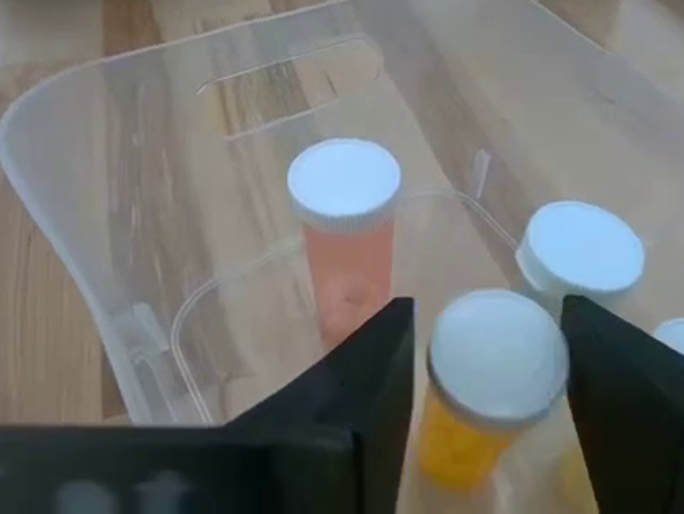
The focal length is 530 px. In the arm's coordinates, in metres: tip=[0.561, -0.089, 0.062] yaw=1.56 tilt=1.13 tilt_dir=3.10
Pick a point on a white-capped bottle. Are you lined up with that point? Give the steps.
White-capped bottle: pixel (496, 383)
Where the gripper would land, going straight down: (471, 312)
Gap right in the image ≈ 0.002 m
Gap up in the image ≈ -0.019 m
Image right, in the arm's axes = (cos(yaw), sin(yaw)) = (cos(1.56), sin(1.56)) = (0.011, 1.000)
Image up, in the arm's axes = (-sin(yaw), cos(yaw)) = (-1.000, 0.011)
Move = gap right × image right + gap up × image up = 0.002 × (0.011, 1.000) + (-0.019) × (-1.000, 0.011) = (0.019, 0.002) m
New position = tip + move = (0.561, -0.089) + (0.019, 0.002) = (0.580, -0.087) m
Length of the move = √(0.019² + 0.002²) = 0.019 m
Lined up (within 0.02 m)? 0.019 < 0.02, so yes
